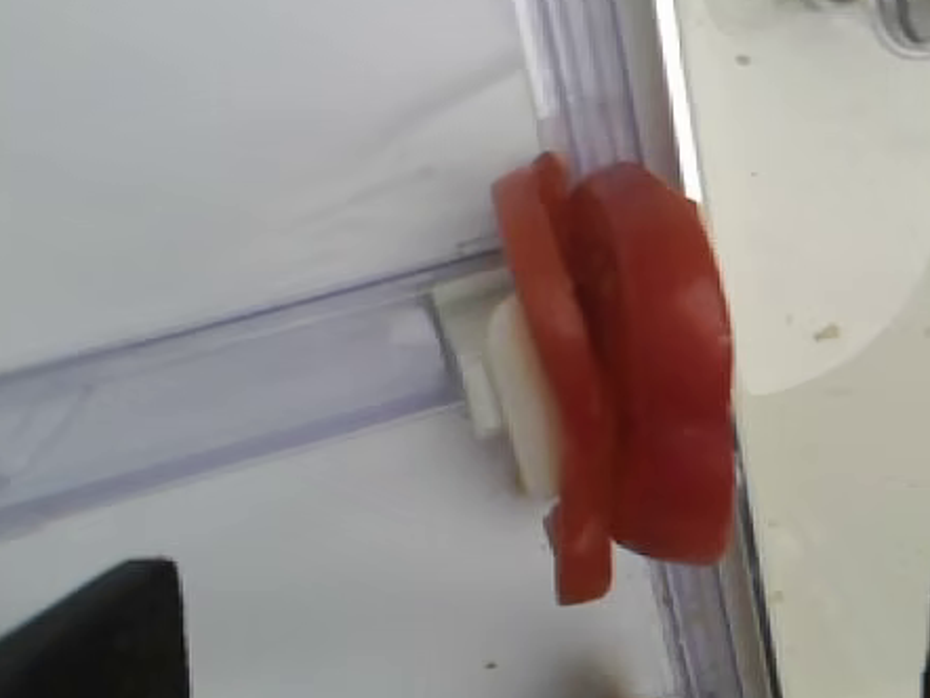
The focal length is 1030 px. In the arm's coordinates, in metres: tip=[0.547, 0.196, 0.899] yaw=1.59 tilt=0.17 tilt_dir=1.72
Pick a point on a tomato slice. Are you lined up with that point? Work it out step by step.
Tomato slice: pixel (533, 192)
Going straight down, the gripper lands at: (483, 403)
Offset right in the image: about 0.012 m
Offset up in the image: about 0.037 m
Image right, in the arm's axes = (cos(yaw), sin(yaw)) = (cos(1.59), sin(1.59)) = (-0.019, 1.000)
Image up, in the arm's axes = (-sin(yaw), cos(yaw)) = (-1.000, -0.019)
Move = offset right * image right + offset up * image up = 0.012 * (-0.019, 1.000) + 0.037 * (-1.000, -0.019) = (-0.037, 0.011) m
New position = tip + move = (0.547, 0.196) + (-0.037, 0.011) = (0.510, 0.207) m
Length of the move = sqrt((-0.037)^2 + 0.011^2) = 0.039 m
Lined up (within 0.02 m)? 0.039 >= 0.02, so no
